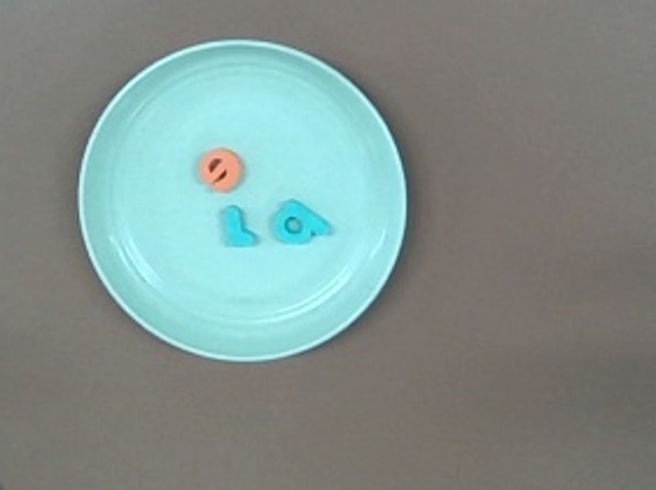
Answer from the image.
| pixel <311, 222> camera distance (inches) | 22.1 |
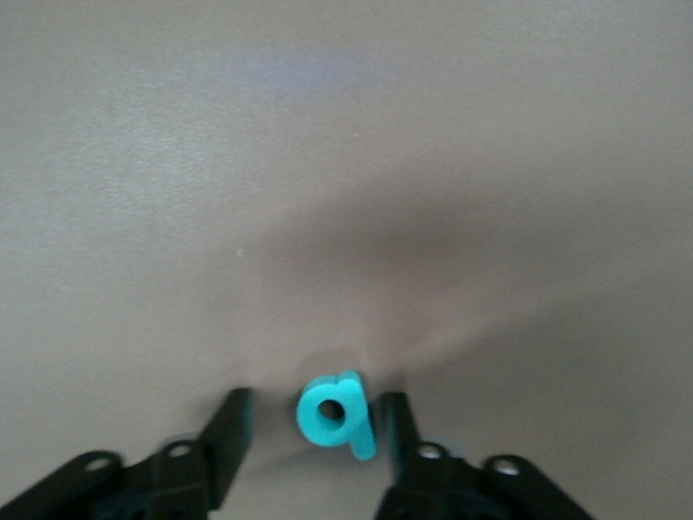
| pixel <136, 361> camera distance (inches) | 6.1 |
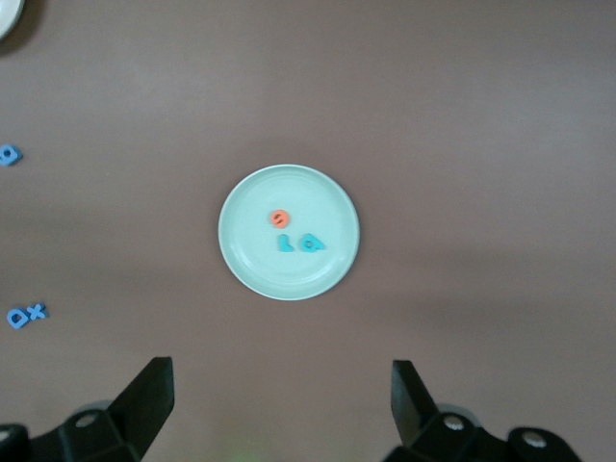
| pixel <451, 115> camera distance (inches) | 20.1 |
